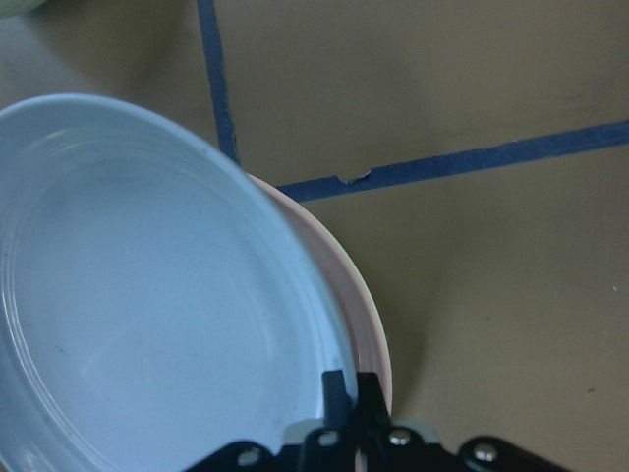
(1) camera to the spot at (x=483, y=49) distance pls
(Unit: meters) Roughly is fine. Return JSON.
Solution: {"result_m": 0.20}
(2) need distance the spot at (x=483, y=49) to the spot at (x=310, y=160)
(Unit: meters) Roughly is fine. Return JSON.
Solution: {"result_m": 0.09}
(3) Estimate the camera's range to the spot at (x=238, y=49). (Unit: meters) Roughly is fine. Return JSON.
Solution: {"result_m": 0.23}
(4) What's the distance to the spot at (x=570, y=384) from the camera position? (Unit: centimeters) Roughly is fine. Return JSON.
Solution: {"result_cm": 20}
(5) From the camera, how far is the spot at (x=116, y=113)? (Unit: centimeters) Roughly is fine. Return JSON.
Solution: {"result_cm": 16}
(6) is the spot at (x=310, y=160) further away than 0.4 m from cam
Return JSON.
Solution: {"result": false}
